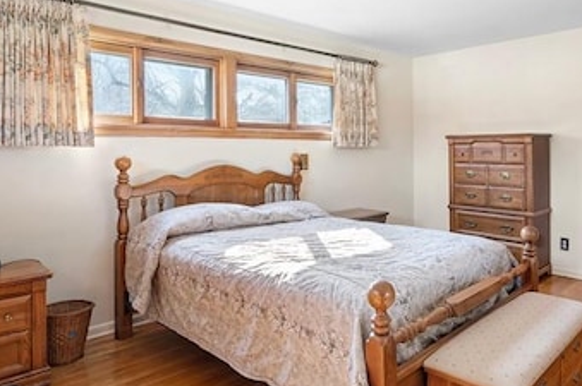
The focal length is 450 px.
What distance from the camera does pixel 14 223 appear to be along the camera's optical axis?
306 cm

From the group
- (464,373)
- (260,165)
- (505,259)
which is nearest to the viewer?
(464,373)

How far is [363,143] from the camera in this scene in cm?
467

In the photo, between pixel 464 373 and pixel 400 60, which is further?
pixel 400 60

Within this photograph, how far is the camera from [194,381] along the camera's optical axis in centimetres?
274

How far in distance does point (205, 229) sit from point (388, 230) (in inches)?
48.9

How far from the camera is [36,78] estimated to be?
9.62ft

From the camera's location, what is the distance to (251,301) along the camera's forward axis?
89.1 inches

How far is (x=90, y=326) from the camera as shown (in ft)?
11.1

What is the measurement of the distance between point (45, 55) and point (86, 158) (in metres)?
0.68

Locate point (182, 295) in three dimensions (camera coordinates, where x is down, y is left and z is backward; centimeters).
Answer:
(57, 58, -278)

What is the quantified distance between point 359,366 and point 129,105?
2559mm

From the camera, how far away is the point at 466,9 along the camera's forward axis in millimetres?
3362

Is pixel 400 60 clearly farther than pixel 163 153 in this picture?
Yes

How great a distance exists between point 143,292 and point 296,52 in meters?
2.43

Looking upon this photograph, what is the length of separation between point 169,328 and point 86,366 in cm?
48

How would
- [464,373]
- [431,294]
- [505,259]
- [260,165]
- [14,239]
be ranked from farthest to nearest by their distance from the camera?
[260,165]
[14,239]
[505,259]
[431,294]
[464,373]

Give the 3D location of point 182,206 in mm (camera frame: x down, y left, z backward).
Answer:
(81, 744, -3472)

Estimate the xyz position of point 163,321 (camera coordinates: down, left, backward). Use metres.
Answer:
(0.77, 0.74, -3.03)

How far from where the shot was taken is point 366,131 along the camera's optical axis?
469 centimetres

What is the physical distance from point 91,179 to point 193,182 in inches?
25.7

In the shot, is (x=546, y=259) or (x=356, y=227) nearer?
(x=356, y=227)

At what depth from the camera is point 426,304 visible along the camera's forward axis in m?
1.98
